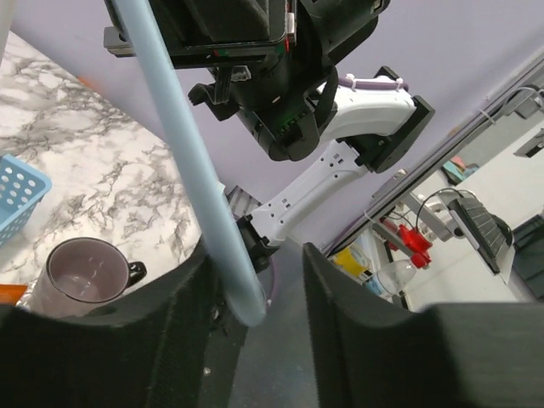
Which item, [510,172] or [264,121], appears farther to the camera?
[510,172]

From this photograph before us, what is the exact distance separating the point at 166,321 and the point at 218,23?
96 millimetres

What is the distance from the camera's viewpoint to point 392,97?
0.389 meters

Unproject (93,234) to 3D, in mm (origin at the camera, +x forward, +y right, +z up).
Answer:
(518, -284, -41)

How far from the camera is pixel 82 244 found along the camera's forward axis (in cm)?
40.1

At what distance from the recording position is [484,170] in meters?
3.036

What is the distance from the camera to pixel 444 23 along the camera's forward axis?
63.2 cm

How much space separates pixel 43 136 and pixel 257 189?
0.474 metres

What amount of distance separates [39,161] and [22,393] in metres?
0.624

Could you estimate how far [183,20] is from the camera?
0.117 m

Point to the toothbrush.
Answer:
[183, 162]

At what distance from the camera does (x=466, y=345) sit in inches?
1.24

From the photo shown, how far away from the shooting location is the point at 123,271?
412 mm

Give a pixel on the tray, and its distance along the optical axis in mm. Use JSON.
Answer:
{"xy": [21, 191], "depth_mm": 432}

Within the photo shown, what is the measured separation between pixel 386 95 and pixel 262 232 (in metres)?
0.269

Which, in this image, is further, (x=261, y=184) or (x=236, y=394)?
(x=261, y=184)

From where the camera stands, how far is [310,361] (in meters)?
0.635

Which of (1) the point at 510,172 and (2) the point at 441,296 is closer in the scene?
(2) the point at 441,296

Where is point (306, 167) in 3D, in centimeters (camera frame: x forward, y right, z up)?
(83.4, 7.9, 10.3)
